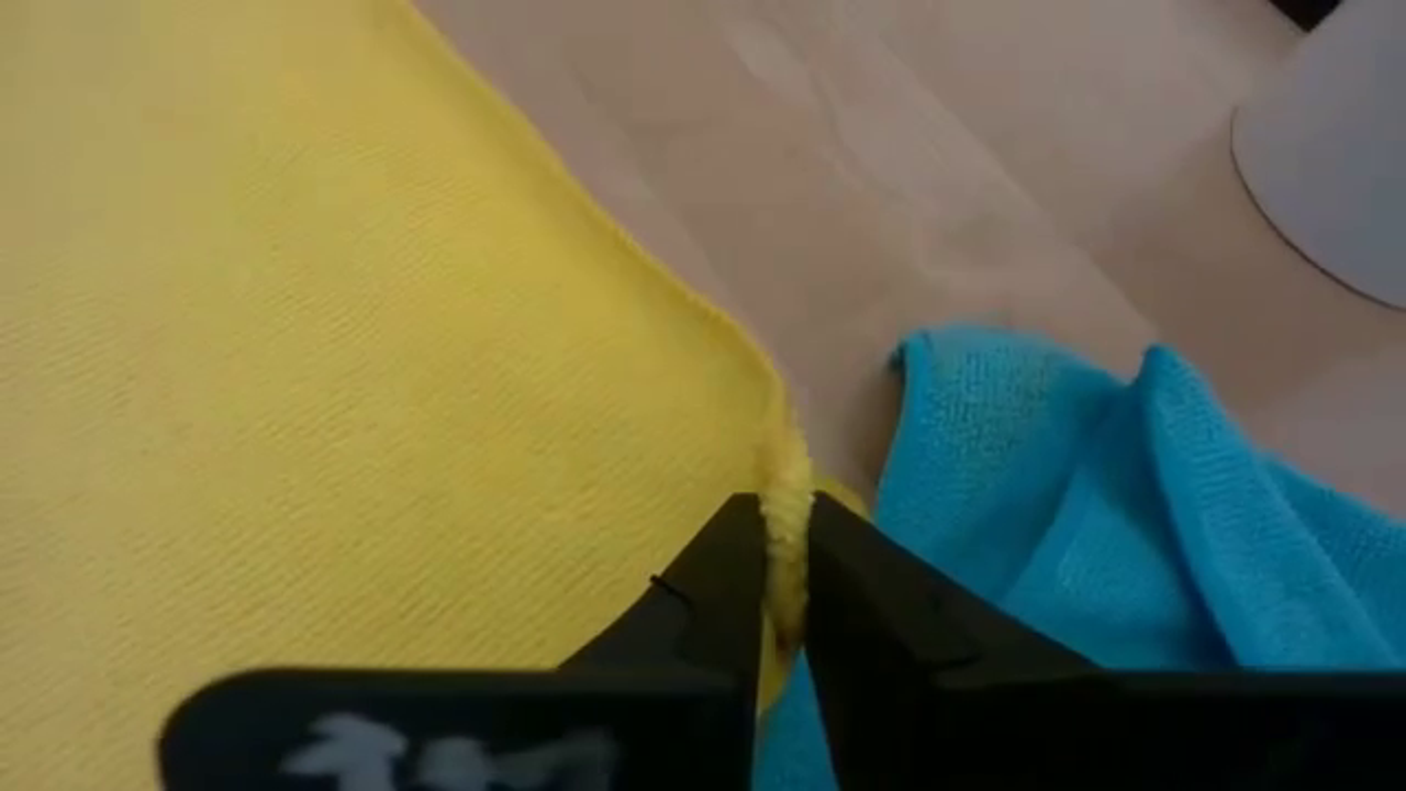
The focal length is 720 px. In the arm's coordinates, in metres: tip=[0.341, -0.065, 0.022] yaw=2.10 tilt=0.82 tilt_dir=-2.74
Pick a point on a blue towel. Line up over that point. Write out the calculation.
Blue towel: pixel (1081, 491)
Going straight down, the gripper lands at: (733, 570)
Offset right in the image: about 0.072 m
Offset up in the image: about 0.017 m
Image right, in the arm's axes = (cos(yaw), sin(yaw)) = (cos(2.10), sin(2.10)) = (-0.505, 0.863)
Image up, in the arm's axes = (-sin(yaw), cos(yaw)) = (-0.863, -0.505)
Move = offset right * image right + offset up * image up = 0.072 * (-0.505, 0.863) + 0.017 * (-0.863, -0.505) = (-0.051, 0.054) m
New position = tip + move = (0.341, -0.065) + (-0.051, 0.054) = (0.290, -0.011) m
Distance to move = sqrt((-0.051)^2 + 0.054^2) = 0.074 m
Lined up before the move (within 0.02 m)? 0.074 >= 0.02, so no
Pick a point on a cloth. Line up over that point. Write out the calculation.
Cloth: pixel (387, 418)
Going straight down, the gripper lands at: (733, 570)
Offset right in the image: about -0.069 m
Offset up in the image: about 0.026 m
Image right, in the arm's axes = (cos(yaw), sin(yaw)) = (cos(2.10), sin(2.10)) = (-0.505, 0.863)
Image up, in the arm's axes = (-sin(yaw), cos(yaw)) = (-0.863, -0.505)
Move = offset right * image right + offset up * image up = -0.069 * (-0.505, 0.863) + 0.026 * (-0.863, -0.505) = (0.012, -0.073) m
New position = tip + move = (0.341, -0.065) + (0.012, -0.073) = (0.353, -0.138) m
Distance to move = sqrt(0.012^2 + (-0.073)^2) = 0.074 m
Lined up before the move (within 0.02 m)? 0.074 >= 0.02, so no
